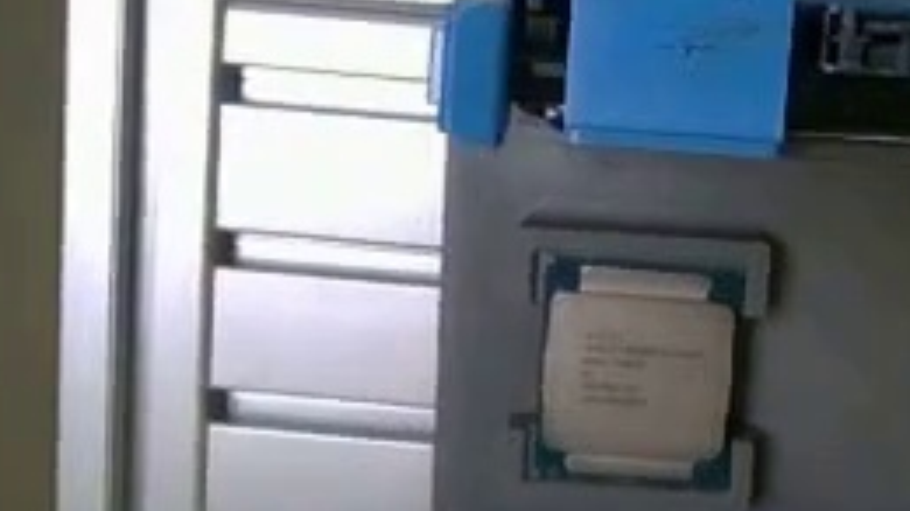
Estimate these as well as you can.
To back away from the cpu, should the gripper move toward the right or left side of the image?
Left

Would turning the camera to the right make the cpu drift toward the edge of the frame?
No

